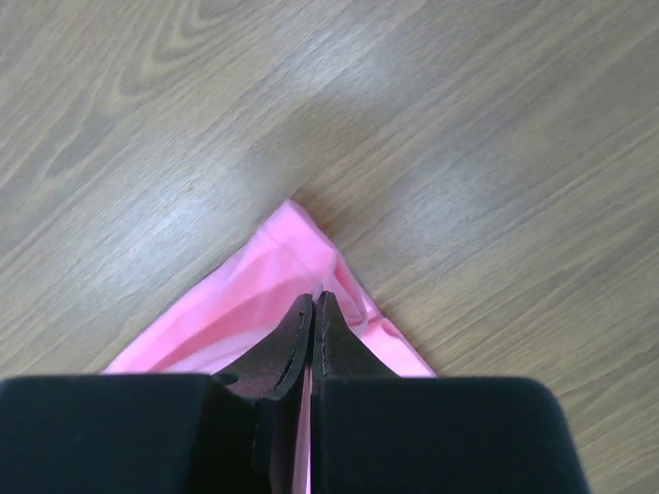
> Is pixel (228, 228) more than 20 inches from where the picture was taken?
no
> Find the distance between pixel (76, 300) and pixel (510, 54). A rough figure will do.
The direct distance between pixel (76, 300) and pixel (510, 54) works out to 10 inches.
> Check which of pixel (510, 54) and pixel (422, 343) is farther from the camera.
Ranking pixel (510, 54) and pixel (422, 343) by depth, the farther comes out as pixel (422, 343).
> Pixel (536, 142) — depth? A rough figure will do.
Pixel (536, 142) appears at a camera distance of 8 inches.
